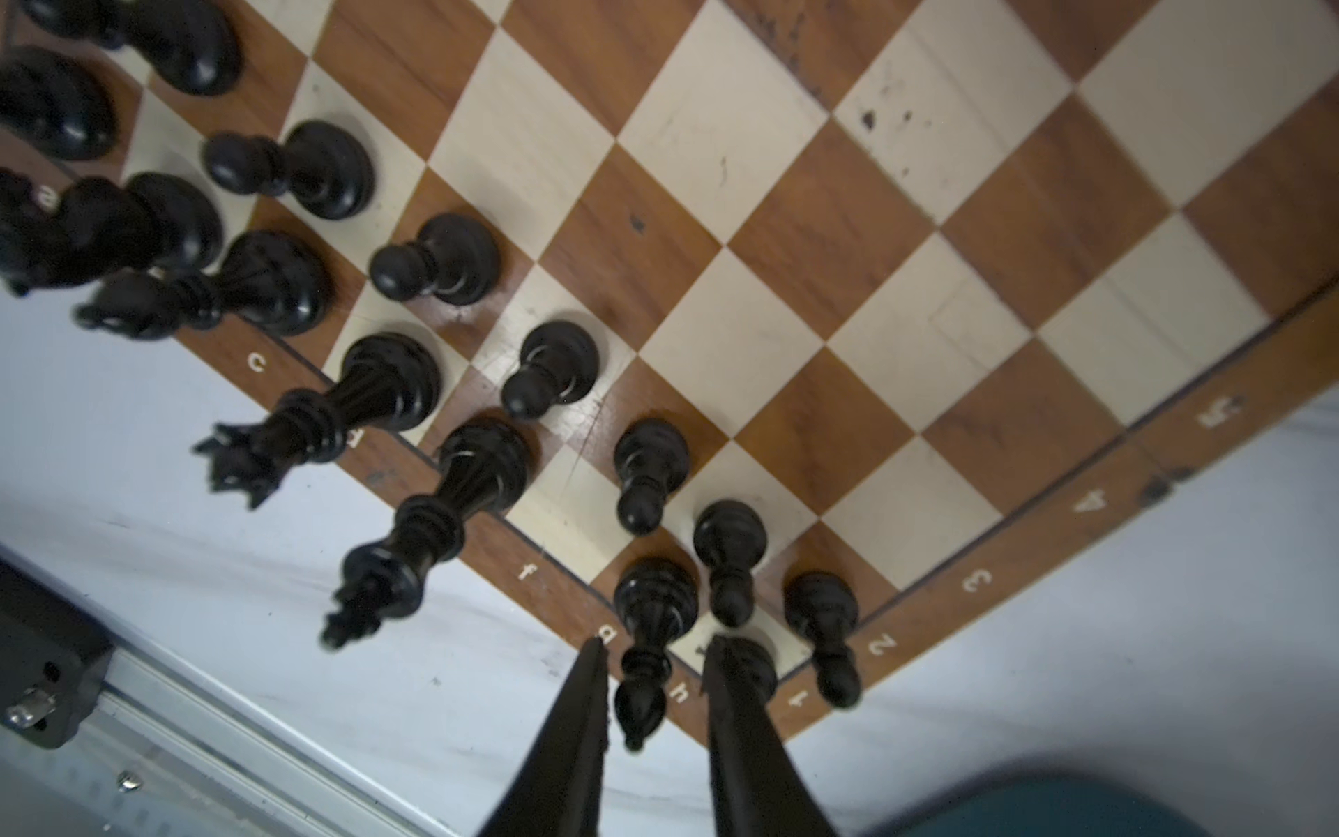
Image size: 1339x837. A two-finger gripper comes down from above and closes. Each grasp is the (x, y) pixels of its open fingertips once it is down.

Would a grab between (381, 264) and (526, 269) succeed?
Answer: Yes

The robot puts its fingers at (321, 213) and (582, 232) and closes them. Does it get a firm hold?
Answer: No

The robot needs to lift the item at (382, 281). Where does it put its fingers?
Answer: [[369, 243], [533, 242]]

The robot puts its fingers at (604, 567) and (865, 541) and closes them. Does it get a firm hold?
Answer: Yes

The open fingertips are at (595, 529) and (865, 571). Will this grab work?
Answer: No

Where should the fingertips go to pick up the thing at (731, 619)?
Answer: [[702, 643], [768, 428]]

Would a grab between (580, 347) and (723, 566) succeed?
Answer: No

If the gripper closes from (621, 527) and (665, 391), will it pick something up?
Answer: Yes

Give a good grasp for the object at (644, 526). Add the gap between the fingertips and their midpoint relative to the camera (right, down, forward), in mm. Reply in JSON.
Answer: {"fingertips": [[605, 418], [703, 500]], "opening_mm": 26, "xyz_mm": [0, 12, 94]}

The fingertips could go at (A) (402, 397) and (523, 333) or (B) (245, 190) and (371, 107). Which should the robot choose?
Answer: B

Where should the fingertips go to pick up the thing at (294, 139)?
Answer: [[226, 123], [414, 179]]

